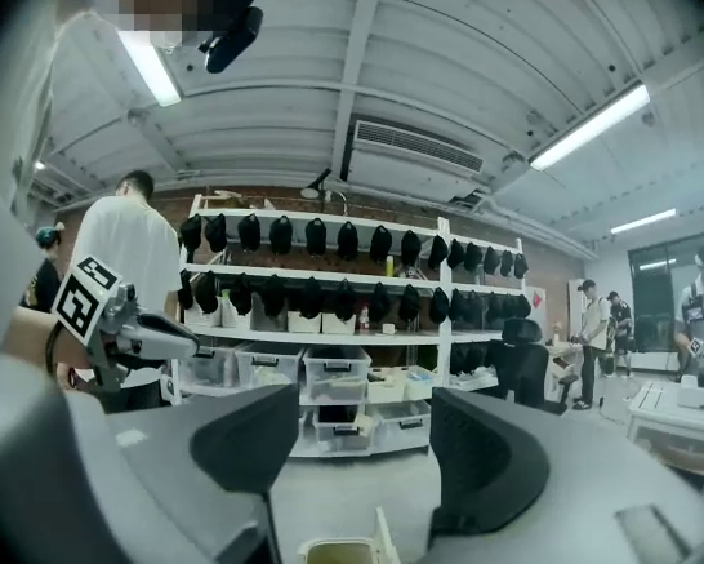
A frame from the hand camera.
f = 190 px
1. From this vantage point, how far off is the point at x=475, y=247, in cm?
142.7 cm
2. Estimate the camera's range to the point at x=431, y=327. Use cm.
194.0 cm
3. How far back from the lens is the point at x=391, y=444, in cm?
111.8 cm
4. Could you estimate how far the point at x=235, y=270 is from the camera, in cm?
118.8 cm
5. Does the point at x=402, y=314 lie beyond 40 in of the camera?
yes
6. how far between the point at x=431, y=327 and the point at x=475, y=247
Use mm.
951 mm
